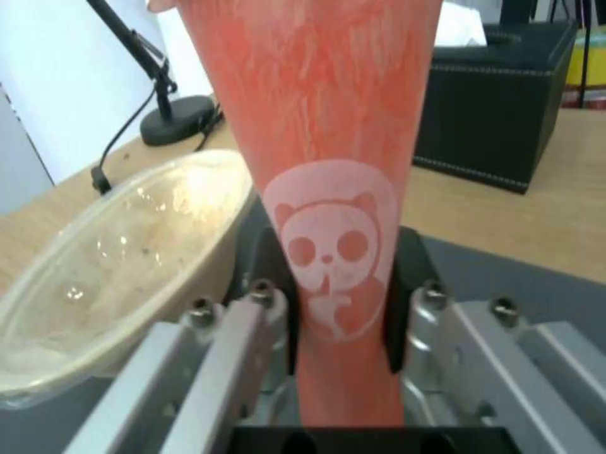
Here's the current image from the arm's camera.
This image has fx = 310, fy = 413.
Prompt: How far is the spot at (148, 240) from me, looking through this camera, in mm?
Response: 282 millimetres or so.

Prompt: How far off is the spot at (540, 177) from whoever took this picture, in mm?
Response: Estimated at 314 millimetres.

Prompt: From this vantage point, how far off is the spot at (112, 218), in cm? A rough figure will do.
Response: Roughly 27 centimetres.

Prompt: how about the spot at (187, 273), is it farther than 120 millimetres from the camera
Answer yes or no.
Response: yes

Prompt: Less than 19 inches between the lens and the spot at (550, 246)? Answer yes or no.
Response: yes

